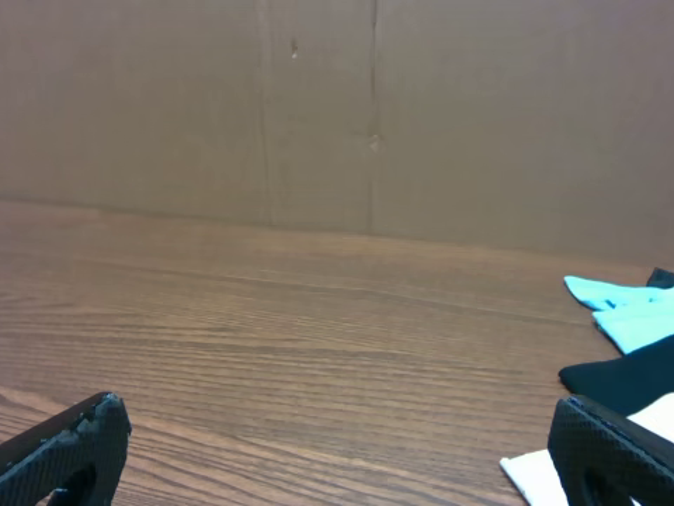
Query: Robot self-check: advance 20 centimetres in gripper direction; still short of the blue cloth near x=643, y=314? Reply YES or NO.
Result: YES
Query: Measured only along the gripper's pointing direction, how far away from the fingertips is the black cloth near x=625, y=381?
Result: approximately 21.3 centimetres
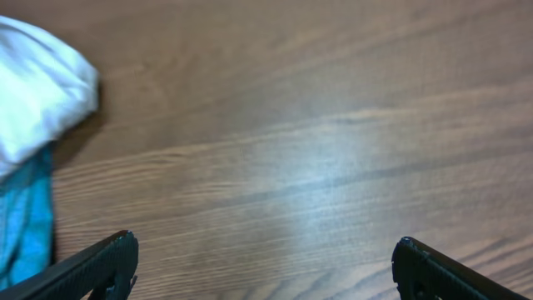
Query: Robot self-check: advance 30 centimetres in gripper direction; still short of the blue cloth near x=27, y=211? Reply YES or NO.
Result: NO
